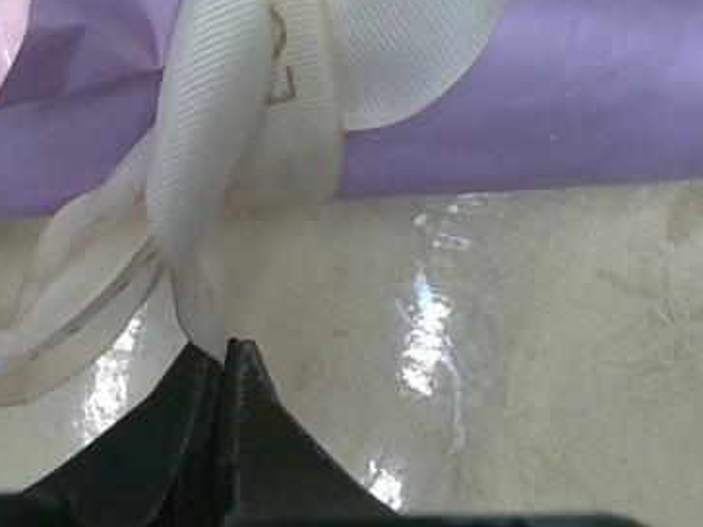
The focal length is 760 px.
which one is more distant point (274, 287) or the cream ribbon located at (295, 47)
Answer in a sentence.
In this photo, of point (274, 287) and the cream ribbon located at (295, 47), the more distant one is point (274, 287).
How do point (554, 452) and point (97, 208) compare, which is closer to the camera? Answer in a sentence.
Between point (97, 208) and point (554, 452), the nearer to the camera turns out to be point (97, 208).
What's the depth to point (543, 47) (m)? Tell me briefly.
Point (543, 47) sits 0.120 m from the camera.
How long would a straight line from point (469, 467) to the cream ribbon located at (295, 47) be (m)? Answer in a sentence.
In the real scene, point (469, 467) and the cream ribbon located at (295, 47) are separated by 0.121 m, point to point.
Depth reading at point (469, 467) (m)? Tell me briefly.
The scene depth at point (469, 467) is 0.189 m.
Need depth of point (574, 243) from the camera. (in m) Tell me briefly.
Point (574, 243) appears at a camera distance of 0.182 m.
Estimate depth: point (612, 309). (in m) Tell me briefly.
The camera is separated from point (612, 309) by 0.185 m.
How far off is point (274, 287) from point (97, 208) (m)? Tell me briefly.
Between point (97, 208) and point (274, 287), the distance is 0.062 m.
